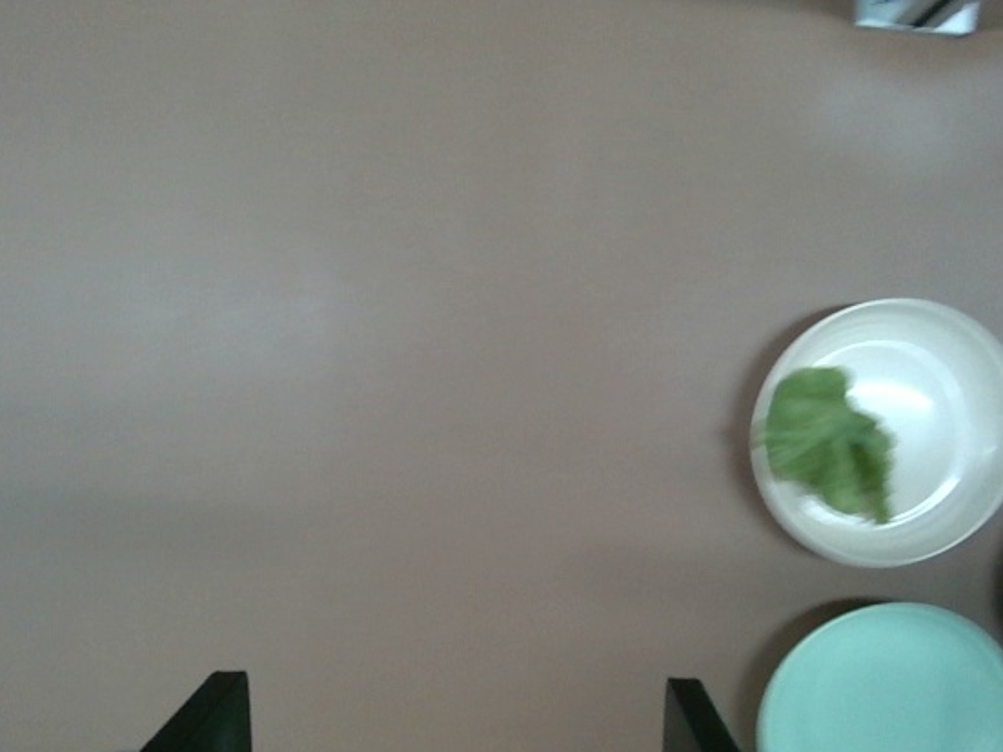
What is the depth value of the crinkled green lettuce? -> 50.6 cm
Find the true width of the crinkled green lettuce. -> 9.1 cm
